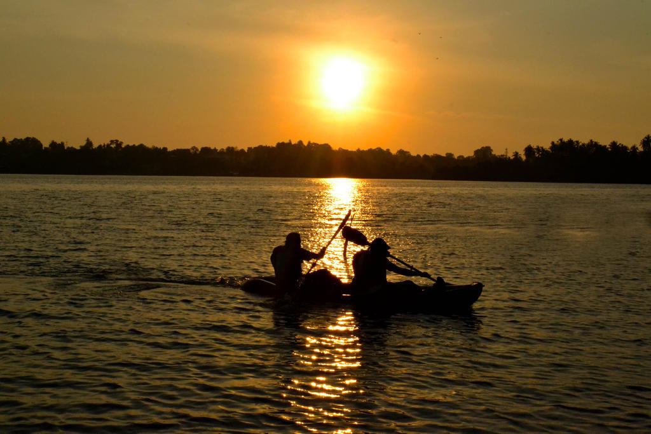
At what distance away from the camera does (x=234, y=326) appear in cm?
1592

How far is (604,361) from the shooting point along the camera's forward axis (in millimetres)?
13406

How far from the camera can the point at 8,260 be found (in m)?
26.7

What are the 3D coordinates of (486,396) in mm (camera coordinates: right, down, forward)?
(2669, 2991, 11141)

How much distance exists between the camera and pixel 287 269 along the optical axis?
1873 cm

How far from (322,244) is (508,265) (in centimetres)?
1323

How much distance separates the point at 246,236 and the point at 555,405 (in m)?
30.5

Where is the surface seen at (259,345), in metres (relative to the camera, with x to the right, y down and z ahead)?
(-1.39, 2.73, 14.19)

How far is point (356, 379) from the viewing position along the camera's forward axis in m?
12.0

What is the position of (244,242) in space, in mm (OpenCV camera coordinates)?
(-4431, 1390, 36625)

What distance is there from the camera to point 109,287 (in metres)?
21.0

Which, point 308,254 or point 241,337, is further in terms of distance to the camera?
point 308,254

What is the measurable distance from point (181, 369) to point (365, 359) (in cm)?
357

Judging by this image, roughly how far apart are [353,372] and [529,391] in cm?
312

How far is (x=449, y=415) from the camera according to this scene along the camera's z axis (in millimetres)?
10273

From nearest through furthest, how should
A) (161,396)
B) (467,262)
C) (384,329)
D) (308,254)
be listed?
(161,396)
(384,329)
(308,254)
(467,262)

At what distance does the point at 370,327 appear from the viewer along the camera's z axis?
53.2 ft

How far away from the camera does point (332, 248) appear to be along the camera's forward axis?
3603 centimetres

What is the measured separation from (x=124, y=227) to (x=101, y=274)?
21.8 meters

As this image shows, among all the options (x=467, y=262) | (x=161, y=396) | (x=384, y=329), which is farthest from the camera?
(x=467, y=262)

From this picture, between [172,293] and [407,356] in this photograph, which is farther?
[172,293]

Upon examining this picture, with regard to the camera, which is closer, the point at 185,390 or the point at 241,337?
the point at 185,390

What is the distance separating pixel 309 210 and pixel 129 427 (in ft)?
215
